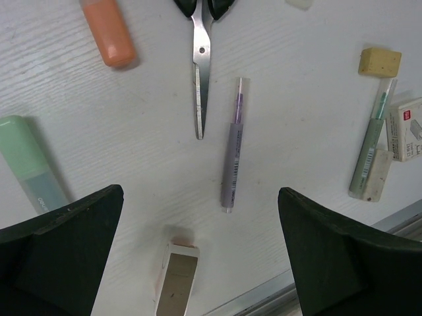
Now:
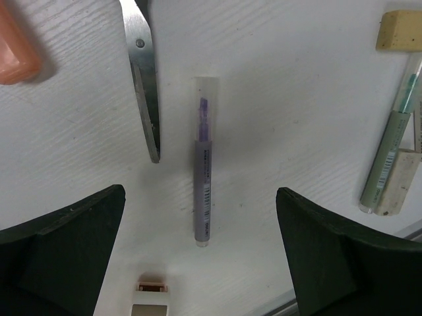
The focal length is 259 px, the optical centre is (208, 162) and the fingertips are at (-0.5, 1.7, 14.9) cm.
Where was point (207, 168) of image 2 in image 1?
[238, 145]
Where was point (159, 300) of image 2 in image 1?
[192, 253]
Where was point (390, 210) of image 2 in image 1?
[372, 197]
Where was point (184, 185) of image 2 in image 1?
[217, 160]
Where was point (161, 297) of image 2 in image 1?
[192, 251]
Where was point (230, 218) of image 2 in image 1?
[250, 191]
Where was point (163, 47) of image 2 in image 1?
[216, 55]
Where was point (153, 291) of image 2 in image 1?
[186, 247]
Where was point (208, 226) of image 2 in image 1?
[234, 195]
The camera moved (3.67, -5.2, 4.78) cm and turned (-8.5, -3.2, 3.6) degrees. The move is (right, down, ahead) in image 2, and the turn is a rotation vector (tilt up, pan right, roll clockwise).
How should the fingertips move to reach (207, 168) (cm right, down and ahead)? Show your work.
Same point in image 1: (238, 145)
Lens distortion: small
Without the rotation = (238, 145) rotated by (8.5, 3.2, -3.6) degrees = (251, 103)
Shift in y = 103 - 168 = -65 px
Pixels from centre = 103 - 162 = -59 px
Depth = (focal length * move down - pixels from centre * move ahead) / shift = (259 * (-5.2) - (-59) * 4.78) / (-65) = (-1346.8 - (-282.02)) / (-65) = -1064.78 / (-65) = 16.4 cm
Right of the camera = (x - centre x) * depth / focal length = (207 - 208) * 16.4 / 259 = -0.1 cm
Down from the camera = (y - centre y) * depth / focal length = (168 - 162) * 16.4 / 259 = 0.4 cm
From the fingertips = (right, down, depth) - fingertips = (-0.1, 0.4, 16.4) - (-0.5, 1.7, 14.9) = (0.4, -1.3, 1.5) cm
Would the fingertips close on that exact spot? no
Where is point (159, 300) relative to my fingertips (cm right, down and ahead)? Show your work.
Same point in image 1: (192, 253)
Lens distortion: small
Without the rotation = (192, 253) rotated by (8.5, 3.2, -3.6) degrees = (211, 212)
Shift in y = 212 - 300 = -88 px
Pixels from centre = 212 - 162 = 50 px
Depth = (focal length * move down - pixels from centre * move ahead) / shift = (259 * (-5.2) - 50 * 4.78) / (-88) = (-1346.8 - 239) / (-88) = -1585.8 / (-88) = 18.0 cm
Right of the camera ~ -3.4 cm
Down from the camera ~ 9.7 cm
From the fingertips = (right, down, depth) - fingertips = (-3.4, 9.7, 18.0) - (-0.5, 1.7, 14.9) = (-2.9, 8.0, 3.1) cm
Would the fingertips close on that exact spot? no
